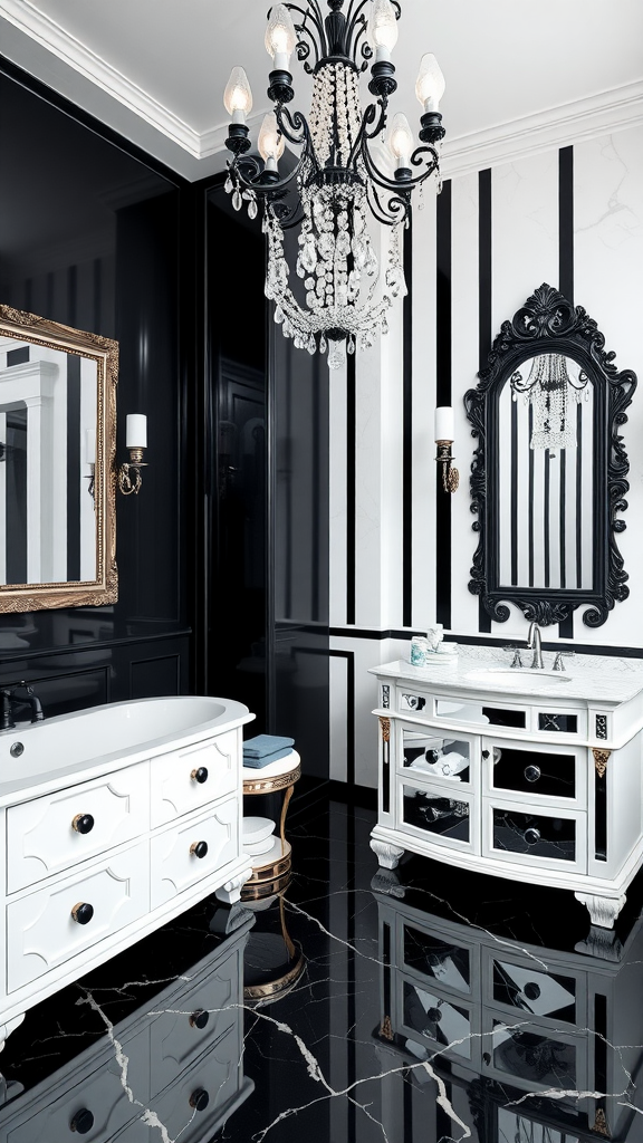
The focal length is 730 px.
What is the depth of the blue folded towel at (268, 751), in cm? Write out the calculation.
Opposite edges: (242, 748), (293, 748)
Real span ≈ 20.5 cm
Span in pixels = 293 − 242 = 51 px
Distance = focal length × real span ÷ span in pixels = 730 × 20.5 ÷ 51 = 293.4 cm
